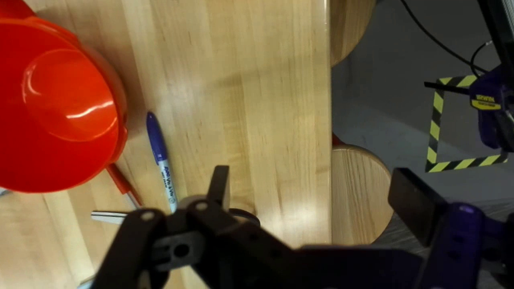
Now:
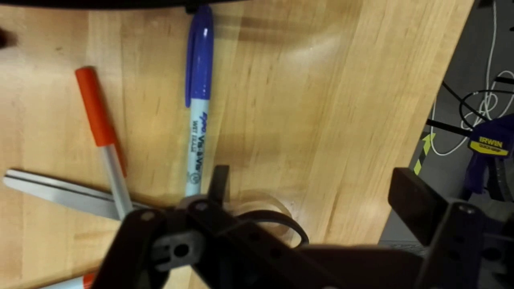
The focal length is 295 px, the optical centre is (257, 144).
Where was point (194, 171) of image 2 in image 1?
[170, 197]
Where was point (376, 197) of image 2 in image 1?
[311, 189]
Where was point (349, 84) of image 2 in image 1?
[254, 122]
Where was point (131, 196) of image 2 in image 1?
hidden
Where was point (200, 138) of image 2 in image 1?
[167, 179]
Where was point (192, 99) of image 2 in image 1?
[159, 162]
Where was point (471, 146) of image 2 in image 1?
[473, 104]
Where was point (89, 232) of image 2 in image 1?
hidden
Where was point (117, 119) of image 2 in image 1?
[129, 178]
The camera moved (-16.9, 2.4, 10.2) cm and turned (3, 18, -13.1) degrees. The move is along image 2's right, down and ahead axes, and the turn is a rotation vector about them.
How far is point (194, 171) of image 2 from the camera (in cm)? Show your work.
In image 1: (170, 197)
Lens distortion: small
Corrected for the turn = (170, 197) rotated by (-3, -18, 13.1) degrees = (40, 187)
Shift in x = 40 − 194 = -154 px
Pixels from centre = 40 − 257 = -217 px
Depth = (focal length × move right − pixels from centre × move ahead) / shift = (295 × (-16.9) − (-217) × 10.2) / (-154) = (-4985.5 − (-2213.4)) / (-154) = -2772.1 / (-154) = 18.0 cm
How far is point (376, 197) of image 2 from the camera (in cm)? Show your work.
In image 1: (311, 189)
Lens distortion: small
Corrected for the turn = (311, 189) rotated by (-3, -18, 13.1) degrees = (205, 205)
Shift in x = 205 − 376 = -171 px
Pixels from centre = 205 − 257 = -52 px
Depth = (focal length × move right − pixels from centre × move ahead) / shift = (295 × (-16.9) − (-52) × 10.2) / (-171) = (-4985.5 − (-530.4)) / (-171) = -4455.1 / (-171) = 26.1 cm
